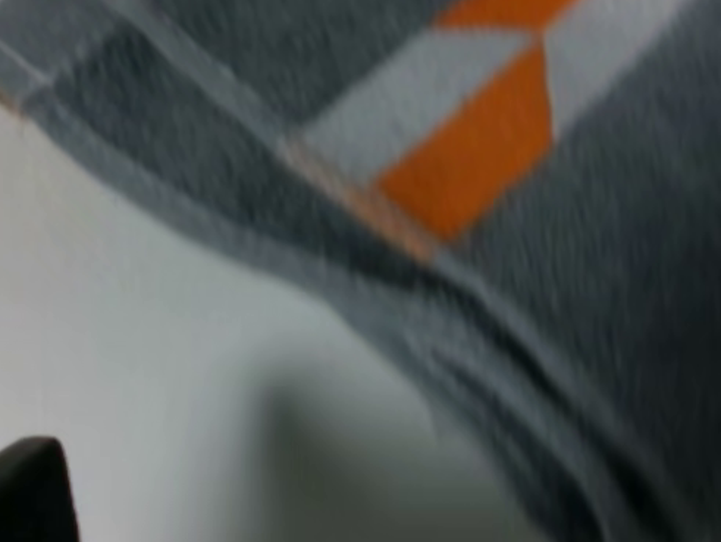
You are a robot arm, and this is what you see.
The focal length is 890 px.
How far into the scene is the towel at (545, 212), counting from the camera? Its depth is about 17.4 cm.
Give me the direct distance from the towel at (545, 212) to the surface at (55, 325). roughly 10.0 cm
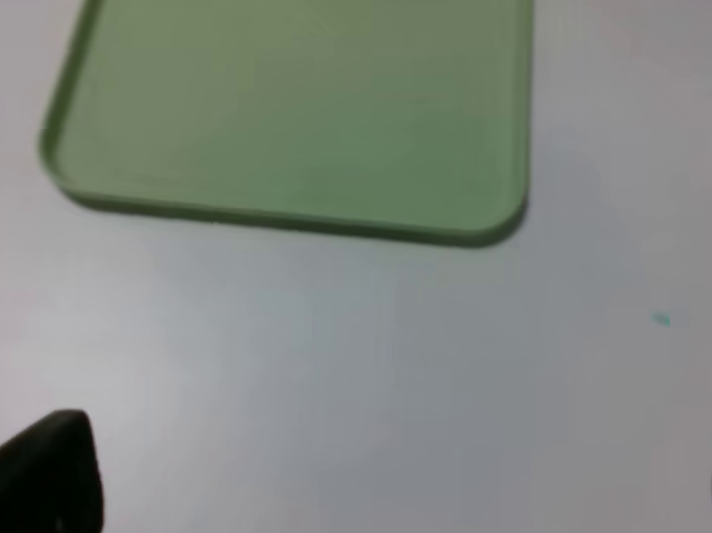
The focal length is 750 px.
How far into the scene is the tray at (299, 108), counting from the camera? Its depth is about 43.3 cm.
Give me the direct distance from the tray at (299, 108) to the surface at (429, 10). roughly 10.8 cm
